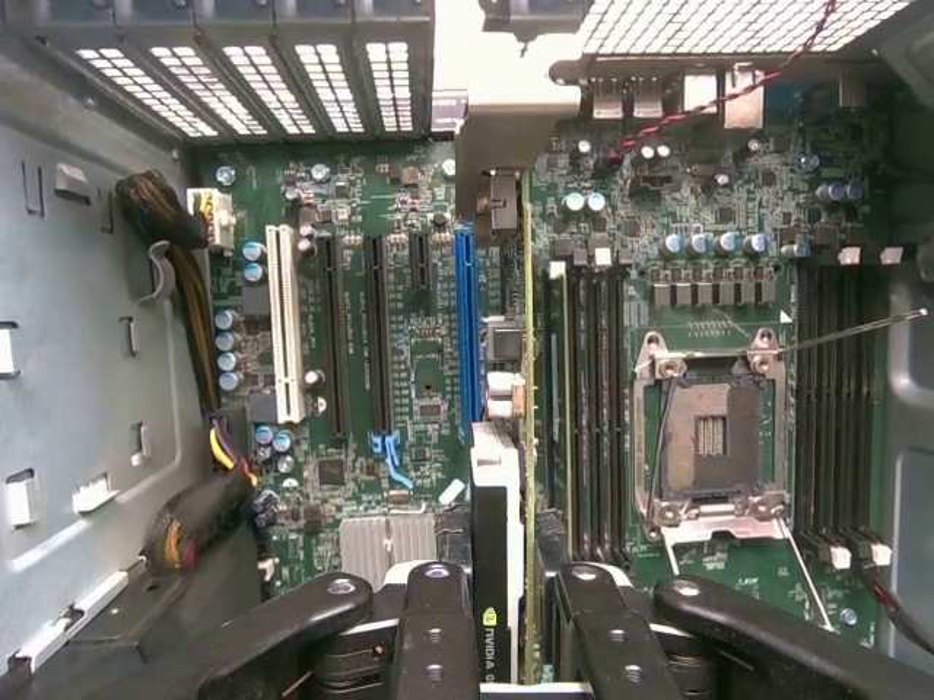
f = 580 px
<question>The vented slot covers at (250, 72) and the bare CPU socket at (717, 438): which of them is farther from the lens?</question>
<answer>the bare CPU socket</answer>
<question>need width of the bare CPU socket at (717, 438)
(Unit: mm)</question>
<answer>49 mm</answer>
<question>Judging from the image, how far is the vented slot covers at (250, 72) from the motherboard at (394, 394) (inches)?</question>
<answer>5.7 in</answer>
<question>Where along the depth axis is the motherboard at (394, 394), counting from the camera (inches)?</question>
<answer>10.6 in</answer>
